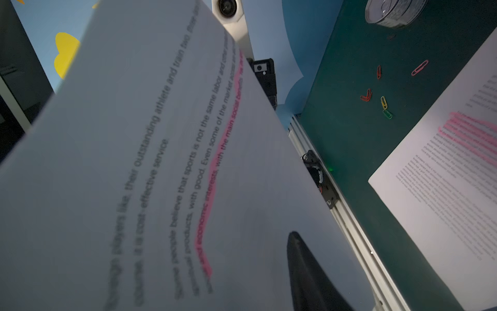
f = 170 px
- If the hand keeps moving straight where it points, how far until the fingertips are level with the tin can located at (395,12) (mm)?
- About 324mm along the axis.
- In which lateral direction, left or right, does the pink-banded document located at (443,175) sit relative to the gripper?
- I'm going with right.
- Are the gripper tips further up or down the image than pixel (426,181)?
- In the image, the gripper tips appear further down.
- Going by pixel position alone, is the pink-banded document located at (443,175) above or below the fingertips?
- In the photo, the pink-banded document located at (443,175) is above the fingertips.
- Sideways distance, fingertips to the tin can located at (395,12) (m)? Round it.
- 0.26m right, roughly.
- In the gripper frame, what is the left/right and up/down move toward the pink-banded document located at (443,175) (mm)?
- The gripper should go 303mm right and 73mm down.
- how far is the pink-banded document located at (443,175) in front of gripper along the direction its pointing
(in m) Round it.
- That'd be 0.16m.
